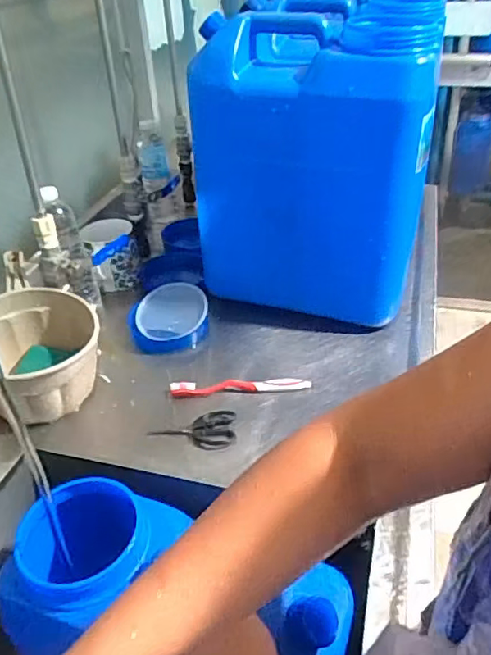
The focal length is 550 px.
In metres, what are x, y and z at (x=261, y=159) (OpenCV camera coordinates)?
(0.022, -0.225, 0.734)

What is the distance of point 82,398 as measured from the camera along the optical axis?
0.729 m

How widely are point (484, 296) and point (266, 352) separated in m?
1.973

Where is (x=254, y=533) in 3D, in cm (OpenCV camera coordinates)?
(0.6, 12.7, 34.7)

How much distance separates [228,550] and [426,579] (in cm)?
27.8

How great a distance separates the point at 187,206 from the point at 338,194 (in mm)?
566

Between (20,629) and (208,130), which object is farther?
(208,130)

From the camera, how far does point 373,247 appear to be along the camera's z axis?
74.8 cm

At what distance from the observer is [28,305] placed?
0.772 metres

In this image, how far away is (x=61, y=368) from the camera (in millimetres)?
665

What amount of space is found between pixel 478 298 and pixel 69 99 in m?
1.928

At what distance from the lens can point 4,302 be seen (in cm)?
75.9

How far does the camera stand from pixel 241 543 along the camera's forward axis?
0.345 meters

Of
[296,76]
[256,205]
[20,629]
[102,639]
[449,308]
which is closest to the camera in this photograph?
[102,639]

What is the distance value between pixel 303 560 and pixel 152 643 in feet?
0.332

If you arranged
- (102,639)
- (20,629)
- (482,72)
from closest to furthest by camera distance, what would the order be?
(102,639)
(20,629)
(482,72)

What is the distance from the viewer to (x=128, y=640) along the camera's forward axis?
31.9 cm

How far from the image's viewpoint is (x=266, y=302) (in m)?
0.875

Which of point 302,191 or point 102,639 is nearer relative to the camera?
point 102,639

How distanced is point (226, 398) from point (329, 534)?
39.1 cm

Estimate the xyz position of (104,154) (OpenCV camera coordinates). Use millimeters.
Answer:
(-307, -378, 1212)

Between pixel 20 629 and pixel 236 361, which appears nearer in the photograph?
pixel 20 629

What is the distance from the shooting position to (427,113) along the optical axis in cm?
66.1
